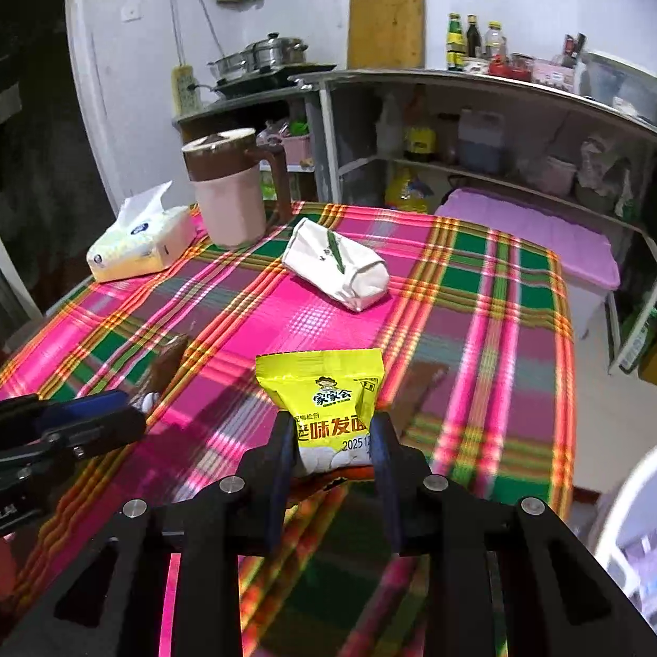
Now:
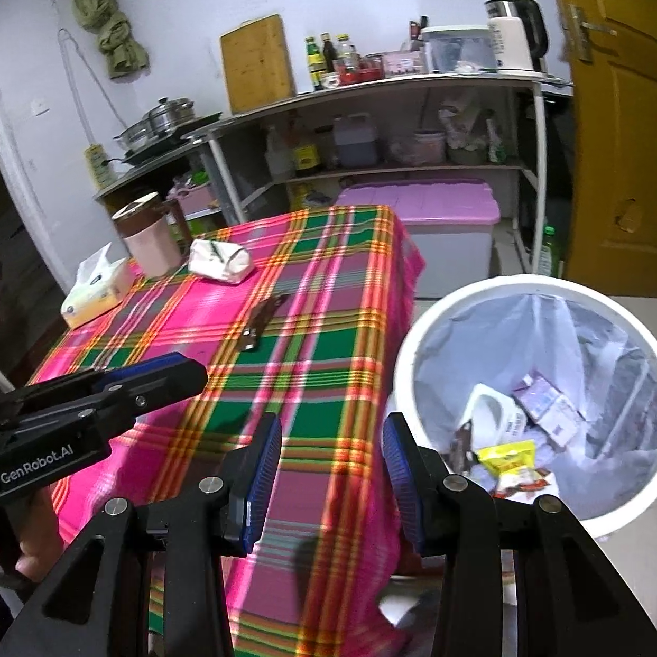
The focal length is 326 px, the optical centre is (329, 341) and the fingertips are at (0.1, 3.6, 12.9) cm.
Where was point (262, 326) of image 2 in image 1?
[404, 425]
